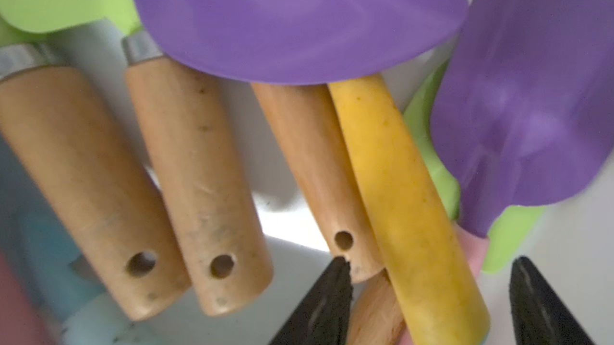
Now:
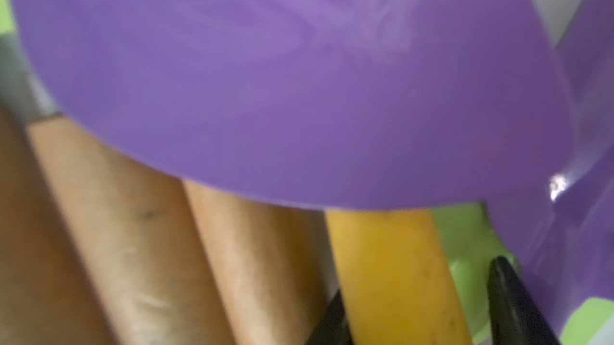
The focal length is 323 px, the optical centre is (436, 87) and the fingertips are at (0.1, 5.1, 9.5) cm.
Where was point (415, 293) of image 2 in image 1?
[409, 169]
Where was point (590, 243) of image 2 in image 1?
[507, 166]
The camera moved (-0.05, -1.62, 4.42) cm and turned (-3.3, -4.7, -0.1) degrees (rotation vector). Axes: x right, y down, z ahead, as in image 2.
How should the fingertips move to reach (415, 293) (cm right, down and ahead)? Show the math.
Match in image 1: (409, 169)
Lens distortion: small
Without the rotation = (409, 169) rotated by (3.3, 4.7, 0.1) degrees = (436, 149)
Disparity in y = 149 - 293 = -144 px
Pixels from centre = 149 - 87 = 62 px
Depth = (focal length · move down - pixels from centre · move ahead) / disparity = (323 · (-1.62) - 62 · 4.42) / (-144) = (-523.26 - 274.04) / (-144) = -797.3 / (-144) = 5.5 cm
Right of the camera ≈ -0.4 cm
Down from the camera ≈ 3.3 cm
Offset = (right, down, depth) - fingertips = (-0.4, 3.3, 5.5) - (0.1, 5.1, 9.5) = (-0.5, -1.8, -4.0) cm
Would the fingertips close on that exact spot? no
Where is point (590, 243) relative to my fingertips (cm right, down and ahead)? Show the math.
Match in image 1: (507, 166)
Lens distortion: small
Without the rotation = (507, 166) rotated by (3.3, 4.7, 0.1) degrees = (534, 148)
Disparity in y = 148 - 243 = -95 px
Pixels from centre = 148 - 87 = 61 px
Depth = (focal length · move down - pixels from centre · move ahead) / disparity = (323 · (-1.62) - 61 · 4.42) / (-95) = (-523.26 - 269.62) / (-95) = -792.88 / (-95) = 8.3 cm
Right of the camera ≈ 4.0 cm
Down from the camera ≈ 3.8 cm
Offset = (right, down, depth) - fingertips = (4.0, 3.8, 8.3) - (0.1, 5.1, 9.5) = (3.9, -1.3, -1.2) cm
Would the fingertips close on that exact spot? maybe
